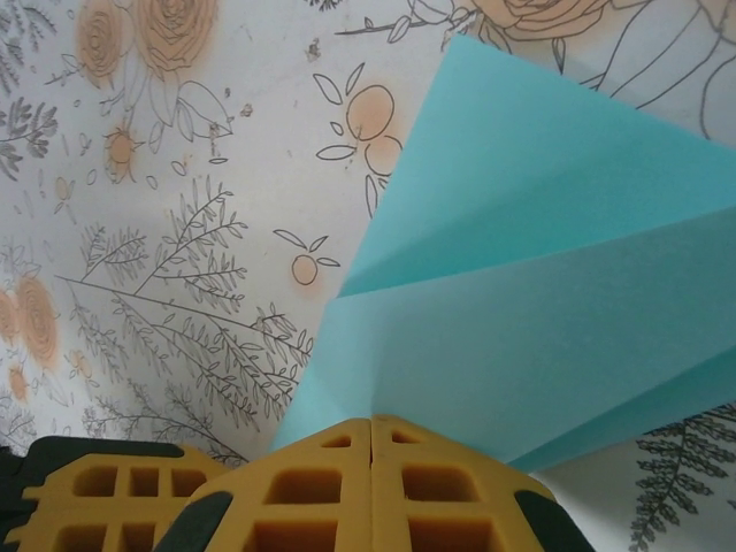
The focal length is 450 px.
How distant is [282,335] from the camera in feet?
0.415

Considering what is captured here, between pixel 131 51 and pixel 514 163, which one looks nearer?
pixel 514 163

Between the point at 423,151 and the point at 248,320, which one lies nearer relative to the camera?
the point at 423,151

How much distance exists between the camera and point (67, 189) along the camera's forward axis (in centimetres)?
18.3

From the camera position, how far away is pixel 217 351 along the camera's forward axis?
0.144 meters

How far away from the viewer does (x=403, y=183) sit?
0.291ft

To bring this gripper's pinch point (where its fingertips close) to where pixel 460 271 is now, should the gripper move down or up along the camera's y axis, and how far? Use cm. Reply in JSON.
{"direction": "up", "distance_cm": 3.5}

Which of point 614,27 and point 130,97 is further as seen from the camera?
point 130,97

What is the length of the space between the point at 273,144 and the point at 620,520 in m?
0.113

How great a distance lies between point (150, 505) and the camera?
4.60 inches

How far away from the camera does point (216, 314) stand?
141 millimetres

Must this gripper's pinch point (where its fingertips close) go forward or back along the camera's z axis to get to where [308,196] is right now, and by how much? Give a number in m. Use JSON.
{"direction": "forward", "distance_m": 0.020}

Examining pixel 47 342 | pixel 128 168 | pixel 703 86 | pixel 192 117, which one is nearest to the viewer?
pixel 703 86

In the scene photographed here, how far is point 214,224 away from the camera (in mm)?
135

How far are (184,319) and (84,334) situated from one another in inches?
2.97

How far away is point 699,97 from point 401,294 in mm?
55

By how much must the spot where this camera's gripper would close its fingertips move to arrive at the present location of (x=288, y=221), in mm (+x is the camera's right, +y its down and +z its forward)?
(-22, -48, 25)

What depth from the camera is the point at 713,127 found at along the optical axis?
0.068 meters

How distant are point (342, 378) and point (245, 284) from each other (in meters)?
0.052

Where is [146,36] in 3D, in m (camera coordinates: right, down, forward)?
(-0.069, -0.074, 0.139)

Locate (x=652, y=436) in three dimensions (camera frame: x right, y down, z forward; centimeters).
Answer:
(5.0, 2.8, 7.9)

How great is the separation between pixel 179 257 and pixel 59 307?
0.329 feet

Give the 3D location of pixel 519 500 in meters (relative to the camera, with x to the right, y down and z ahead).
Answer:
(0.021, 0.031, 0.062)

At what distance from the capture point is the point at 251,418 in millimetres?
140

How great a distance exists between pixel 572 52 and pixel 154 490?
150mm

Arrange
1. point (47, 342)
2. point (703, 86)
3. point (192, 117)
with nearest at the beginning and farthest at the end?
point (703, 86), point (192, 117), point (47, 342)

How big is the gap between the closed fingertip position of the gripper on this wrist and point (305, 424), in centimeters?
2.6
